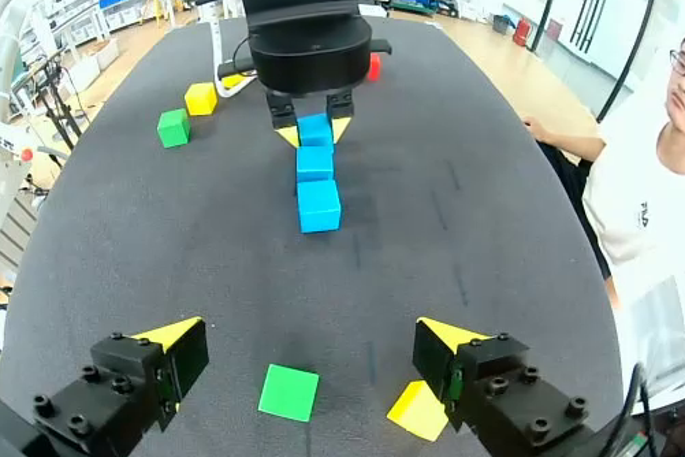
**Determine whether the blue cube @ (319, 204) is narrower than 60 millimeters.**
yes

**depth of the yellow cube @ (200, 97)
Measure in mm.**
~304 millimeters

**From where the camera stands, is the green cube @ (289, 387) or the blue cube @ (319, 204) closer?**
the green cube

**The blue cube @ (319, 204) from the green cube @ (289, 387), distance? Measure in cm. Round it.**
~13 centimeters

